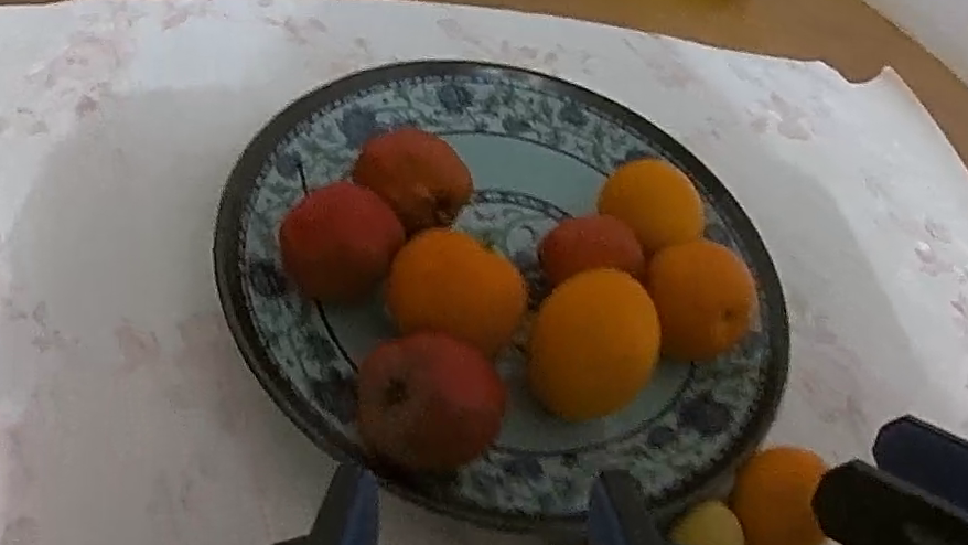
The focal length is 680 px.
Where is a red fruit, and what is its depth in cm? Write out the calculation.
Pixel: (343, 234)
Opposite edges: (297, 285), (382, 200)
Size in pixels = √((382 − 297)² + (285 − 200)²) = 120 px
True size ≈ 3.1 cm
Distance from the camera = focal length × true size ÷ size in pixels = 680 × 3.1 ÷ 120 = 17.6 cm
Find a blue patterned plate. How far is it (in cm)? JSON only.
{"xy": [539, 145], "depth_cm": 24.4}
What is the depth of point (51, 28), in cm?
23.7
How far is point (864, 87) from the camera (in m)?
0.38
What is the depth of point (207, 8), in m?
0.27
